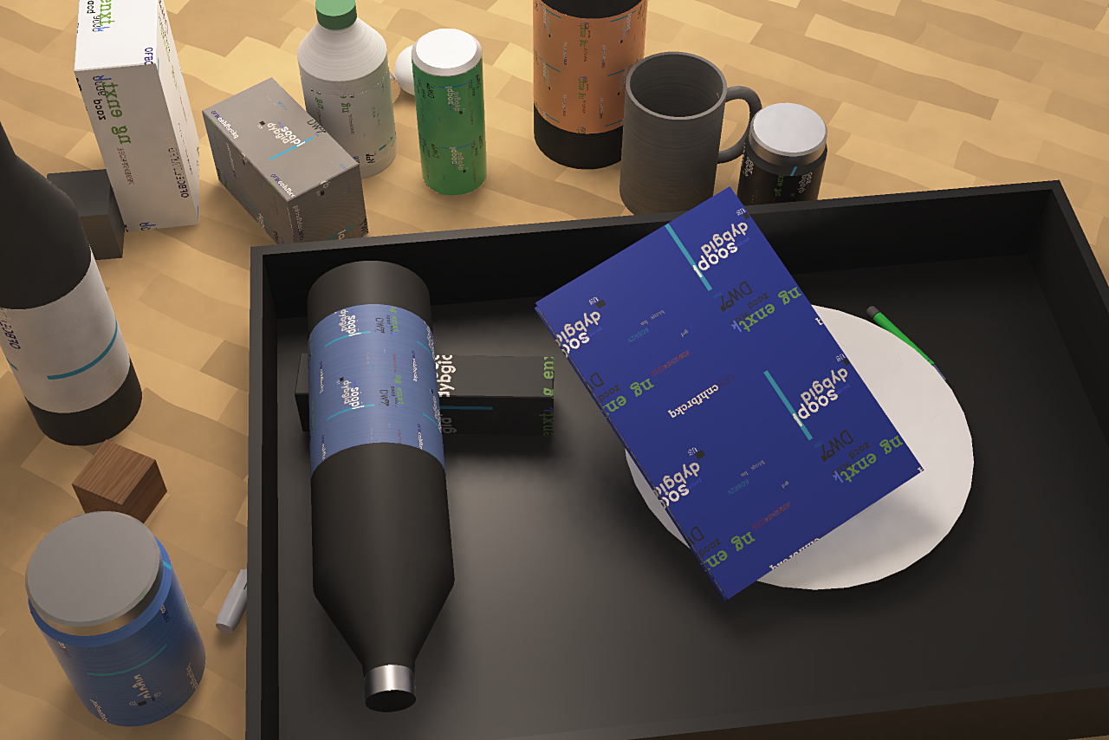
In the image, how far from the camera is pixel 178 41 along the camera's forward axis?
4.246 feet

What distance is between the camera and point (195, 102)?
1.245m

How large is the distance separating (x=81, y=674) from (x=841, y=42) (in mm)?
841

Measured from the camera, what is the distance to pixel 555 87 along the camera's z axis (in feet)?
3.741

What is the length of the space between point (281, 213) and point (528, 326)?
0.670 feet

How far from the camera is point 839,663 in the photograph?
0.927 m

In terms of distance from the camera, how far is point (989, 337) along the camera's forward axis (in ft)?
3.577

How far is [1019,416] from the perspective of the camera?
1046mm

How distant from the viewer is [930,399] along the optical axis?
1.038 m

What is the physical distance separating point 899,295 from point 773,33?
318mm

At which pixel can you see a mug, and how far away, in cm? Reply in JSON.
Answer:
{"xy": [675, 146], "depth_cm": 109.4}

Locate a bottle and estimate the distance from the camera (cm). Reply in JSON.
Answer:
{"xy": [349, 85], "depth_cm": 111.2}

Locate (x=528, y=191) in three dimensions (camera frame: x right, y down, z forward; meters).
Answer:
(-0.021, -0.145, 1.184)

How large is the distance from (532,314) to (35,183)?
1.240 ft

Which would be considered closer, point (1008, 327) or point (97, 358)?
point (97, 358)

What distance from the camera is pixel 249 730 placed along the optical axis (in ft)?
2.692

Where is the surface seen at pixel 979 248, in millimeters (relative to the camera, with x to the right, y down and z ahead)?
(329, -94, 1129)

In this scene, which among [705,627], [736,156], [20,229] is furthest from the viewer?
[736,156]
